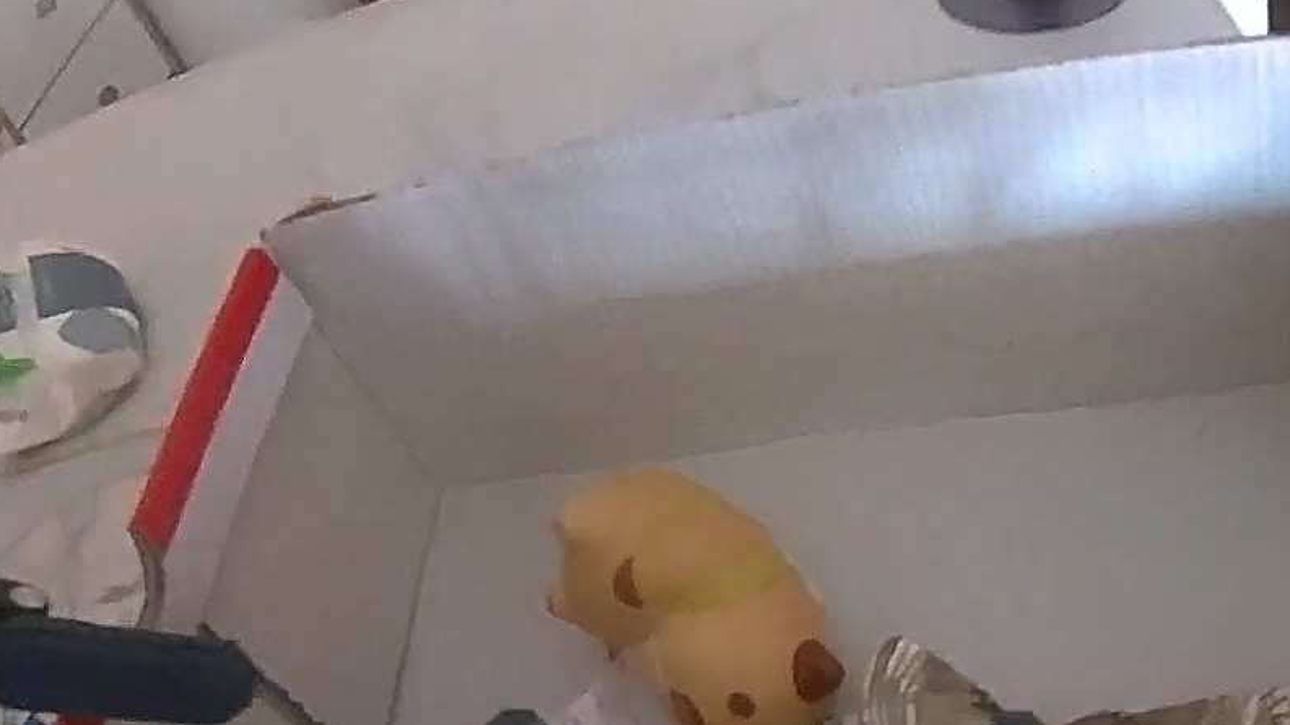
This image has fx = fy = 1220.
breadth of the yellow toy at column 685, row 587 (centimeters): 4.3
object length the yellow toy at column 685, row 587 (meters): 0.077
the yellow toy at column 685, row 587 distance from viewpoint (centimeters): 26.6
